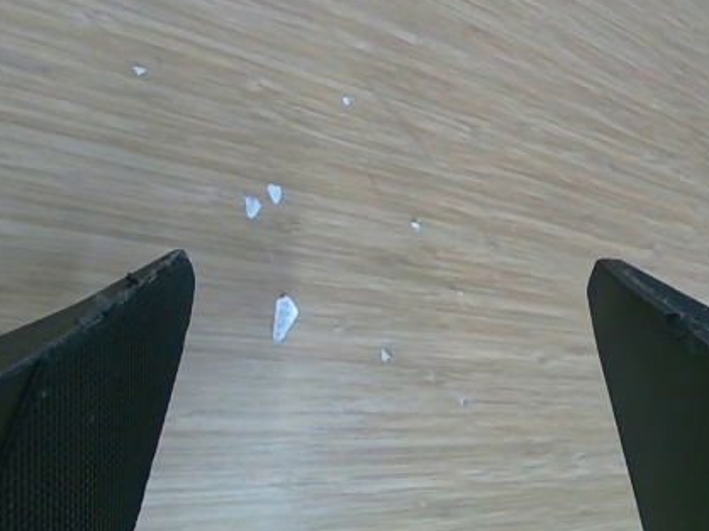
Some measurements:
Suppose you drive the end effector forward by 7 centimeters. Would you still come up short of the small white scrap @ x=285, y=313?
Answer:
Nope.
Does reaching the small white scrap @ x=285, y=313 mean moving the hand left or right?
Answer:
Left.
